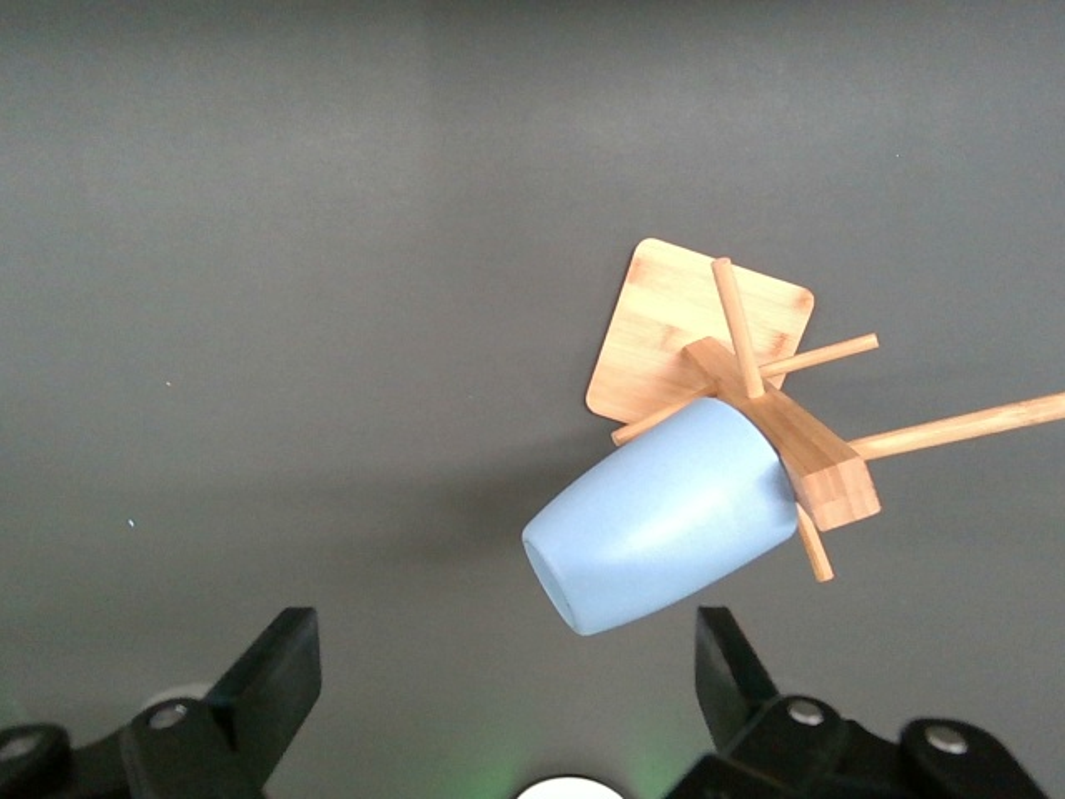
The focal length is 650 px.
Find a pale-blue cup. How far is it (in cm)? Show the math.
Pixel: (693, 500)
Edge pixels: (617, 452), (701, 586)
Size in pixels = sqrt((701 - 617)**2 + (586 - 452)**2) = 158 px
True size ~ 7.7 cm
Distance = focal length * true size / size in pixels = 650 * 7.7 / 158 = 31.7 cm
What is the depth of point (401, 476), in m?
0.622
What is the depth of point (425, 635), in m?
0.656
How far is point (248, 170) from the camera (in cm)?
57.2
